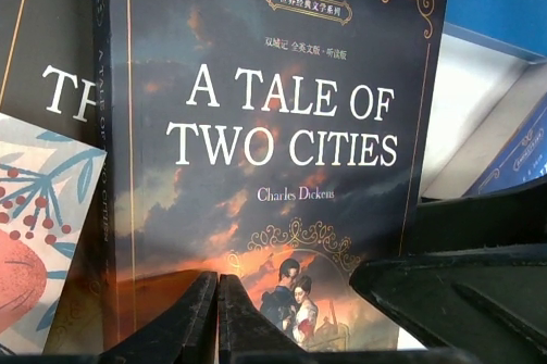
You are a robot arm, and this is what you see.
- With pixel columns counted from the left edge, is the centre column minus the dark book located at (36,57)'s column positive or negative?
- positive
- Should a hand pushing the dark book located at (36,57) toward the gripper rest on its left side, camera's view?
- yes
